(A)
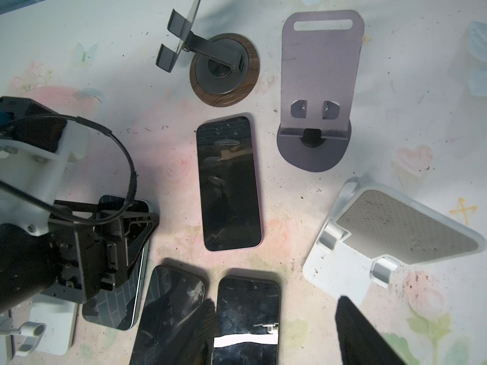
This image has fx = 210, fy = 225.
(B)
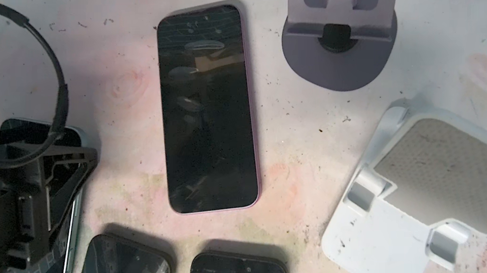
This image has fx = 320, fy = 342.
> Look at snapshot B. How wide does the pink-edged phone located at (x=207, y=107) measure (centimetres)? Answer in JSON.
{"value_cm": 7.1}
